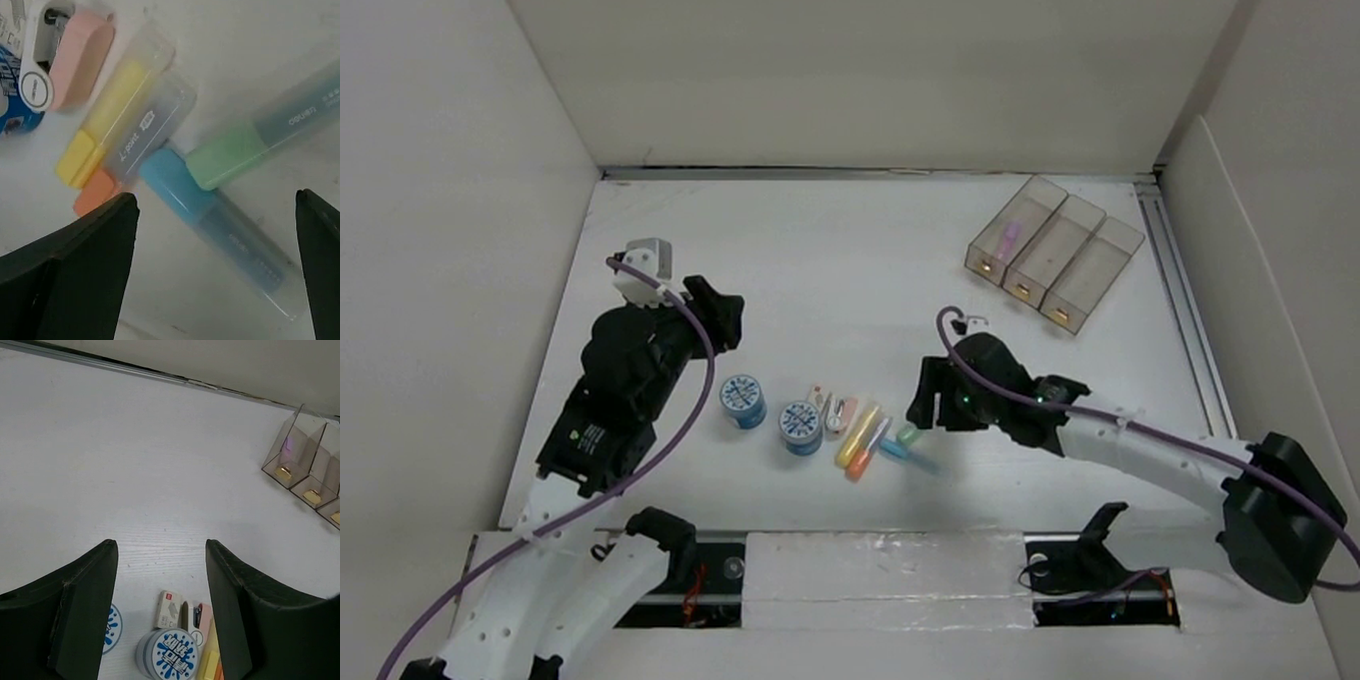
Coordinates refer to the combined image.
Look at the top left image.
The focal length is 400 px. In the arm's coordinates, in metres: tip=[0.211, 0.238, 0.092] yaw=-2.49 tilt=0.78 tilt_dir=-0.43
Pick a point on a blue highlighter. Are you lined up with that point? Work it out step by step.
Blue highlighter: at (218, 221)
Going straight down, the gripper lands at: (266, 165)
Gap right in the image ≈ -0.027 m
Gap up in the image ≈ -0.034 m
Image right, in the arm's axes = (cos(yaw), sin(yaw)) = (cos(-2.49), sin(-2.49)) = (-0.795, -0.606)
Image up, in the arm's axes = (-sin(yaw), cos(yaw)) = (0.606, -0.795)
Move = gap right * image right + gap up * image up = -0.027 * (-0.795, -0.606) + (-0.034) * (0.606, -0.795) = (0.001, 0.043) m
New position = tip + move = (0.211, 0.238) + (0.001, 0.043) = (0.212, 0.281) m
Distance to move = sqrt(0.001^2 + 0.043^2) = 0.043 m
Lined up (within 0.02 m)? 0.043 >= 0.02, so no
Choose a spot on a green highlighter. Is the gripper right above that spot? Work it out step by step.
Green highlighter: at (299, 118)
Going straight down, the gripper lands at: (266, 165)
Gap right in the image ≈ 0.017 m
Gap up in the image ≈ 0.024 m
Image right, in the arm's axes = (cos(yaw), sin(yaw)) = (cos(-2.49), sin(-2.49)) = (-0.795, -0.606)
Image up, in the arm's axes = (-sin(yaw), cos(yaw)) = (0.606, -0.795)
Move = gap right * image right + gap up * image up = 0.017 * (-0.795, -0.606) + 0.024 * (0.606, -0.795) = (0.001, -0.029) m
New position = tip + move = (0.211, 0.238) + (0.001, -0.029) = (0.212, 0.209) m
Distance to move = sqrt(0.001^2 + (-0.029)^2) = 0.029 m
Lined up (within 0.02 m)? 0.029 >= 0.02, so no
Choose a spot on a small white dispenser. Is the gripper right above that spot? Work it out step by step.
Small white dispenser: at (34, 52)
Going straight down, the gripper lands at: (266, 165)
Gap right in the image ≈ -0.132 m
Gap up in the image ≈ 0.056 m
Image right, in the arm's axes = (cos(yaw), sin(yaw)) = (cos(-2.49), sin(-2.49)) = (-0.795, -0.606)
Image up, in the arm's axes = (-sin(yaw), cos(yaw)) = (0.606, -0.795)
Move = gap right * image right + gap up * image up = -0.132 * (-0.795, -0.606) + 0.056 * (0.606, -0.795) = (0.139, 0.035) m
New position = tip + move = (0.211, 0.238) + (0.139, 0.035) = (0.350, 0.273) m
Distance to move = sqrt(0.139^2 + 0.035^2) = 0.143 m
Lined up (within 0.02 m)? 0.143 >= 0.02, so no
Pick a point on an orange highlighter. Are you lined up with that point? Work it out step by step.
Orange highlighter: at (131, 143)
Going straight down, the gripper lands at: (266, 165)
Gap right in the image ≈ -0.079 m
Gap up in the image ≈ 0.005 m
Image right, in the arm's axes = (cos(yaw), sin(yaw)) = (cos(-2.49), sin(-2.49)) = (-0.795, -0.606)
Image up, in the arm's axes = (-sin(yaw), cos(yaw)) = (0.606, -0.795)
Move = gap right * image right + gap up * image up = -0.079 * (-0.795, -0.606) + 0.005 * (0.606, -0.795) = (0.066, 0.044) m
New position = tip + move = (0.211, 0.238) + (0.066, 0.044) = (0.277, 0.282) m
Distance to move = sqrt(0.066^2 + 0.044^2) = 0.079 m
Lined up (within 0.02 m)? 0.079 >= 0.02, so no
